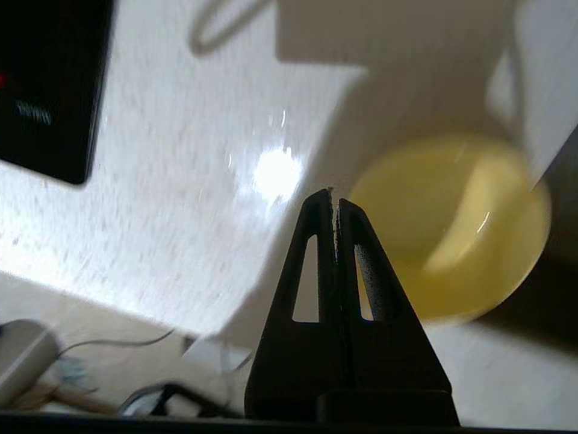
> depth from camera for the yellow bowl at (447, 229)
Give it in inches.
10.5
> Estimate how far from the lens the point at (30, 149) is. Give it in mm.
278
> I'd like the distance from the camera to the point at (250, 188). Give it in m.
0.280
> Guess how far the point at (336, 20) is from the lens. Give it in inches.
9.2
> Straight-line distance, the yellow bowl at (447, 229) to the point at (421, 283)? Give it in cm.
4.1
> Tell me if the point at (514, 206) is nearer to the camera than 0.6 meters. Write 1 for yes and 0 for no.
1
